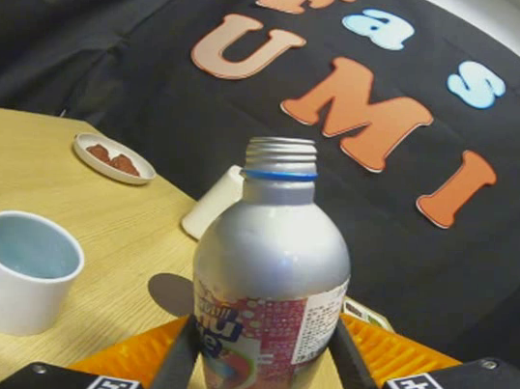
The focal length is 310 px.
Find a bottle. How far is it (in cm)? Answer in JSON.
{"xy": [270, 253], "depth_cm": 10.8}
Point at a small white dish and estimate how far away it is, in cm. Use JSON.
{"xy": [80, 142], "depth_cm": 62.5}
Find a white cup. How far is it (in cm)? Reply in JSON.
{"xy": [25, 263], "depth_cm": 20.1}
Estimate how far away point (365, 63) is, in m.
0.820
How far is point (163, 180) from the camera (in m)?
0.883
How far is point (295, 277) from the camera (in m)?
0.106
